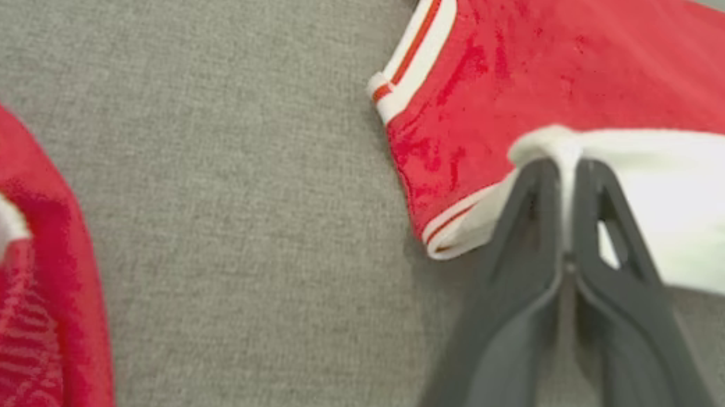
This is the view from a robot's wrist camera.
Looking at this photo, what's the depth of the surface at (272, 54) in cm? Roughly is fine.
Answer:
approx. 26 cm
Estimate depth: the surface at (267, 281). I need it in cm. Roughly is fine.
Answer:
approx. 20 cm
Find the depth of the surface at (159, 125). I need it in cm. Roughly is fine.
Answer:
approx. 23 cm
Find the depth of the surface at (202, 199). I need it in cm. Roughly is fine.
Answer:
approx. 21 cm
